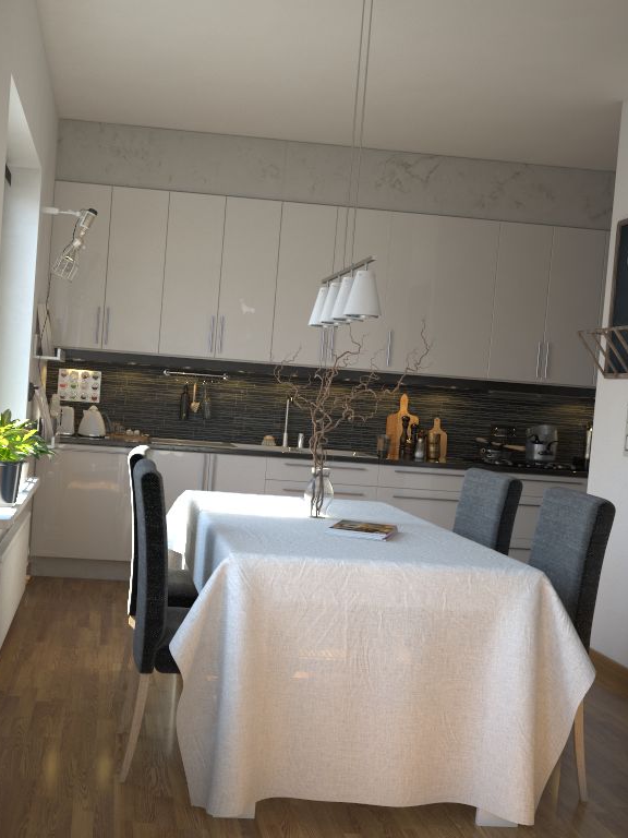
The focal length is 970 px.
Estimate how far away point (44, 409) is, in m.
5.325
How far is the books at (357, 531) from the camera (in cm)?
330.7
